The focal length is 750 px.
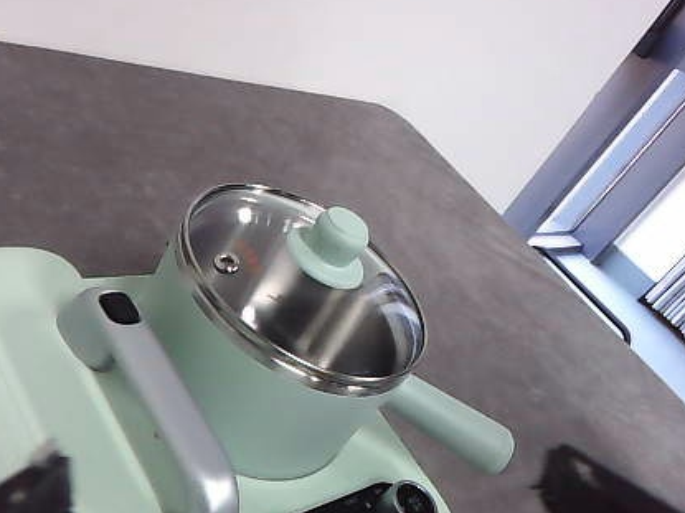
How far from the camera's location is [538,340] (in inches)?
33.80

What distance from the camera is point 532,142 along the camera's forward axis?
160.0cm

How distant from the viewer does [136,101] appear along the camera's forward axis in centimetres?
77.6

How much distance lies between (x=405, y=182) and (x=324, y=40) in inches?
8.48

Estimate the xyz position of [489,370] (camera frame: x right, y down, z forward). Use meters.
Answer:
(0.147, 0.114, 0.752)

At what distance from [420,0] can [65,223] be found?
669 millimetres

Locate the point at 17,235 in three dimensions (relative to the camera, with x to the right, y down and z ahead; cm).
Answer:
(-23.6, -1.6, 53.8)

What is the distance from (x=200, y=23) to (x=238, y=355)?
59.5 cm

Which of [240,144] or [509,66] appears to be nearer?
[240,144]

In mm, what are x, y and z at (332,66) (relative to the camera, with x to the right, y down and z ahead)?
(-14, -263, 1054)

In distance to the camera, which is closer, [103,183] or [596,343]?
[103,183]

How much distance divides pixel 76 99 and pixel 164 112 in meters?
0.098

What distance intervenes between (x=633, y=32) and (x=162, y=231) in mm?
1179

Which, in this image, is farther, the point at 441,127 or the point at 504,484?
the point at 441,127

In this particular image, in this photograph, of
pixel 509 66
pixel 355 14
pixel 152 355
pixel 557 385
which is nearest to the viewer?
pixel 152 355

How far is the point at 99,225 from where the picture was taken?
59.7cm

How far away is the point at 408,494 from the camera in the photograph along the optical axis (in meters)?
0.439

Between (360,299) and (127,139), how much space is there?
15.28 inches

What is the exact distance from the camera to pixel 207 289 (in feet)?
1.207

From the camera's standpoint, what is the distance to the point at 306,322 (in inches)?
14.88

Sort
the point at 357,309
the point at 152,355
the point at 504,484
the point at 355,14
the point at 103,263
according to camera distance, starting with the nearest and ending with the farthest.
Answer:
the point at 152,355 < the point at 357,309 < the point at 103,263 < the point at 504,484 < the point at 355,14

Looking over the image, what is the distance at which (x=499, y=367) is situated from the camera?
0.767 metres

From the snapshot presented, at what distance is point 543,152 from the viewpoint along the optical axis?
1669 mm
